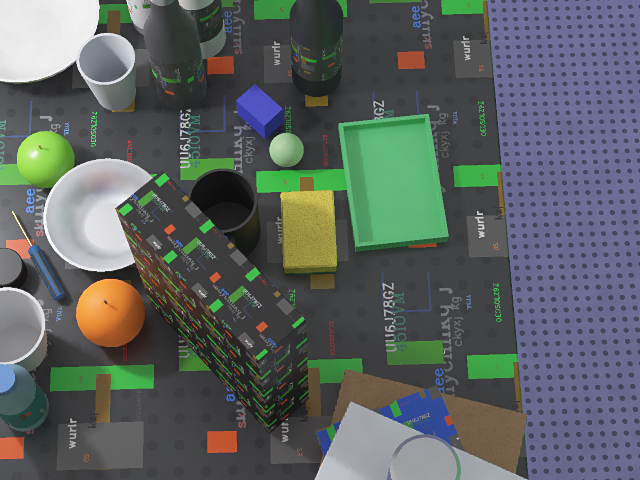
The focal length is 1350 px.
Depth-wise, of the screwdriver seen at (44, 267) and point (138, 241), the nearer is point (138, 241).
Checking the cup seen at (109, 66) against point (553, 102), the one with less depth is the cup seen at (109, 66).
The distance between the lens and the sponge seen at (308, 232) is 1.5 m.
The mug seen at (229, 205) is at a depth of 1.6 m.
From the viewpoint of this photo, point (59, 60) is 1.6 m away.
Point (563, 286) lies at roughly 2.4 m from the camera.
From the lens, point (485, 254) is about 1.5 m away.
